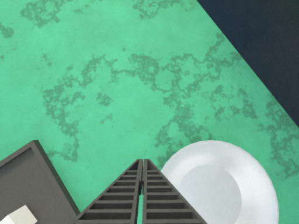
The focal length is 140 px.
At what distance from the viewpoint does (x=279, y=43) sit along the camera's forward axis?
258 mm

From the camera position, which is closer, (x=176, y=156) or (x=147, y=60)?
(x=176, y=156)

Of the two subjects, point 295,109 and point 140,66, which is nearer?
point 140,66

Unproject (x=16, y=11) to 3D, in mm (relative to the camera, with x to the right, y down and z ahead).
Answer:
(-233, -177, 249)

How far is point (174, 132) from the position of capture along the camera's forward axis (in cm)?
22.1

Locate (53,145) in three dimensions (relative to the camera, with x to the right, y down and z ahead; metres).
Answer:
(-0.145, 0.052, 0.214)

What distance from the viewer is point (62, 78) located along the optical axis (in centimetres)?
23.1

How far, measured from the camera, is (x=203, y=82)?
0.234 m

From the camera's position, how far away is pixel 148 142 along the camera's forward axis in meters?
0.218

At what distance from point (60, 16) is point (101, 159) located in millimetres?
256

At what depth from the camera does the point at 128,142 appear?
0.712 ft

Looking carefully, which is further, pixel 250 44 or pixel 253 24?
pixel 250 44

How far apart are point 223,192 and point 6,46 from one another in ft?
1.360

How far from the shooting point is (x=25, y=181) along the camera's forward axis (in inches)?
8.00

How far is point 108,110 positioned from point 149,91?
72 millimetres

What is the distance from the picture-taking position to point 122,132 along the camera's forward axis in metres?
0.219

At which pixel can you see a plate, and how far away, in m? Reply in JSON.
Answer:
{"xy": [223, 184], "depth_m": 0.206}

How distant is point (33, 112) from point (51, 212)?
0.485 ft
